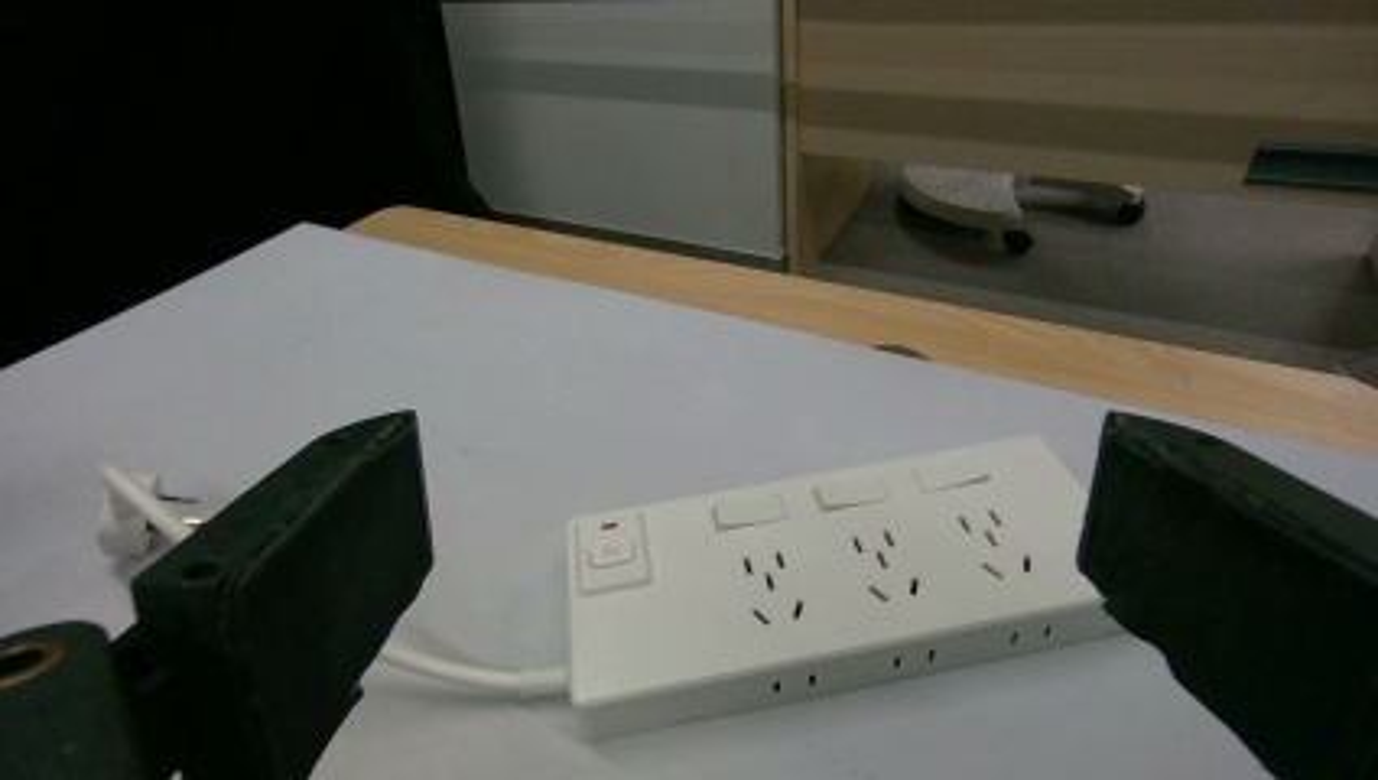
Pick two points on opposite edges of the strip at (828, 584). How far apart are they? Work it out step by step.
Actual size ≈ 8.7 cm
Endpoints: (809, 474), (847, 685)
Size in pixels = sqrt((847 - 809)^2 + (685 - 474)^2) = 214 px
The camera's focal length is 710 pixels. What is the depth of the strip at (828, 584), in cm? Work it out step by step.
Distance = focal length * actual size / size in pixels = 710 * 8.7 / 214 = 28.9 cm
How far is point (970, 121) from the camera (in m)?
1.33
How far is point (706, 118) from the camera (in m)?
1.53
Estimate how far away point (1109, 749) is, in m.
0.23
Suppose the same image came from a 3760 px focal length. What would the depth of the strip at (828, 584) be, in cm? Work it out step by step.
Distance = focal length * actual size / size in pixels = 3760 * 8.7 / 214 = 152.9 cm
